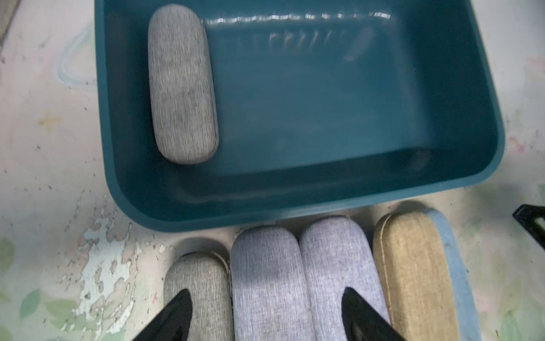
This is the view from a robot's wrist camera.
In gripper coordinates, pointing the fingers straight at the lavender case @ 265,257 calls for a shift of 0.001 metres left and 0.033 metres down.
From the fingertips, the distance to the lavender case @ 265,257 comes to 0.059 metres.
